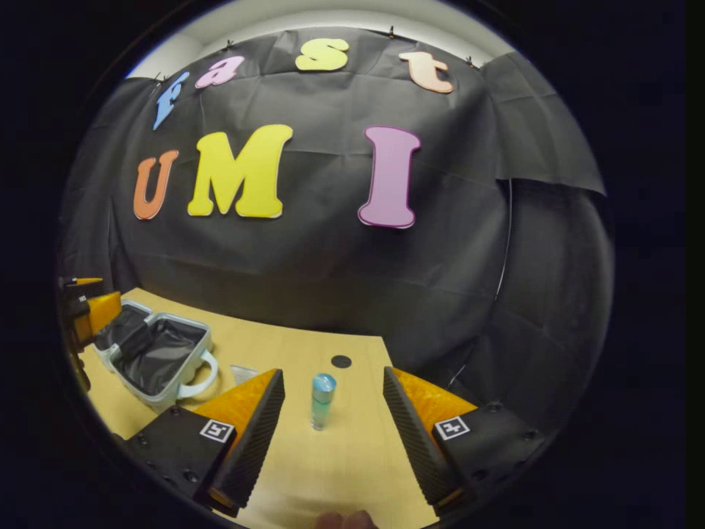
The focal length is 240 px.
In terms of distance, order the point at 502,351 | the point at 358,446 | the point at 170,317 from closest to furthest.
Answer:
the point at 358,446 < the point at 170,317 < the point at 502,351

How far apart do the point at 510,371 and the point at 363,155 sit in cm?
94.3

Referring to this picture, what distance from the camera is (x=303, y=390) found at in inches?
18.78

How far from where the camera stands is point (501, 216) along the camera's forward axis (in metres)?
0.730

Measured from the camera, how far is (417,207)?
68.5cm

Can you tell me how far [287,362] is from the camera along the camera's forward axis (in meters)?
0.571

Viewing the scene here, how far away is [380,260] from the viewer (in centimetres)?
72.0

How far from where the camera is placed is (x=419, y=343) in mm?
811

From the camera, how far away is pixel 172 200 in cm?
63.7

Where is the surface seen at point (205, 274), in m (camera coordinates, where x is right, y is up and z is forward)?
(-0.492, -0.027, 0.703)

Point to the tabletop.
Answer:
(333, 470)

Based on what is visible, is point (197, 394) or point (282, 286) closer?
point (197, 394)

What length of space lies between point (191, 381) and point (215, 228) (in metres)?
0.524

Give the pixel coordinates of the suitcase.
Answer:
(158,356)

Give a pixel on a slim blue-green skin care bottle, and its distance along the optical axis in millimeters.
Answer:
(322, 401), 310 millimeters

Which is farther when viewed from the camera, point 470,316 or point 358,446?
point 470,316

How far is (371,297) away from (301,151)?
0.550m

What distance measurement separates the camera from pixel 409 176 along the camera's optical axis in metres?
0.655

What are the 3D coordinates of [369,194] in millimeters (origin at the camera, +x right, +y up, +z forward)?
(50, 227, 660)

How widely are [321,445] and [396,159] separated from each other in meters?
0.812
